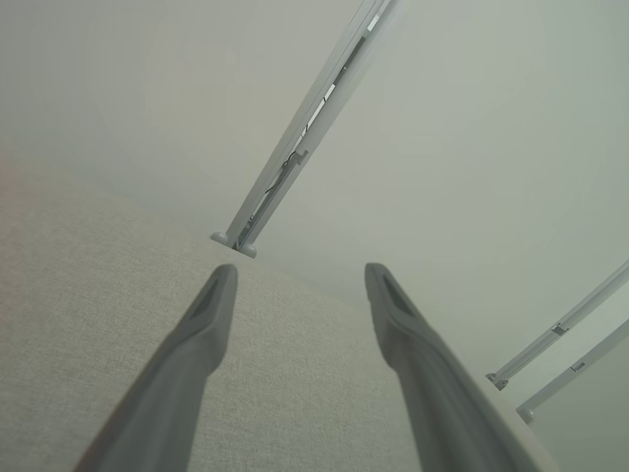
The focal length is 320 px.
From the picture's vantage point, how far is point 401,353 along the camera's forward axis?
0.076 metres

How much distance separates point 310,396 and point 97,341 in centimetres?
17.8

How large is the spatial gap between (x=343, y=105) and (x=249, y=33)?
0.213 m

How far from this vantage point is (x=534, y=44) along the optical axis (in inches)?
25.27

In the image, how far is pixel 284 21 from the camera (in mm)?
563

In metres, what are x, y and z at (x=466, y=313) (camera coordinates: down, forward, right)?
(0.226, 0.934, 0.445)

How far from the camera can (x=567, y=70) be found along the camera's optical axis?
26.38 inches

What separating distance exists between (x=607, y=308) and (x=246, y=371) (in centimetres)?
113.3

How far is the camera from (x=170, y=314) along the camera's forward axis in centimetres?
26.4

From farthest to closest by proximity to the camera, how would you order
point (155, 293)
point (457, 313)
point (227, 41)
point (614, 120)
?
point (457, 313) → point (614, 120) → point (227, 41) → point (155, 293)

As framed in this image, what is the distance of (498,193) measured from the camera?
77.7 centimetres

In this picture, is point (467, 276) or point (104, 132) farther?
point (467, 276)

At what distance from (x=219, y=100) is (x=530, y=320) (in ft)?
3.494

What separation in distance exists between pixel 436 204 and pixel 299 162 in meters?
0.344

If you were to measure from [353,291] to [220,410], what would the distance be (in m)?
0.656

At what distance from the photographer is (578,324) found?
0.960 m

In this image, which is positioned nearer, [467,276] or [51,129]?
[51,129]

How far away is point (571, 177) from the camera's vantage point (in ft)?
2.565

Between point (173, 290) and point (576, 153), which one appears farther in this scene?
point (576, 153)

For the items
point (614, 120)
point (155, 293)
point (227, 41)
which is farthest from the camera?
point (614, 120)

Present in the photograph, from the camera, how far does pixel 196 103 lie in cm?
59.7

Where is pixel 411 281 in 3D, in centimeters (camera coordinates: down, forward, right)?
(12.2, 85.8, 26.1)

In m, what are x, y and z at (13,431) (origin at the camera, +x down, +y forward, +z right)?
(0.097, 0.142, -0.149)
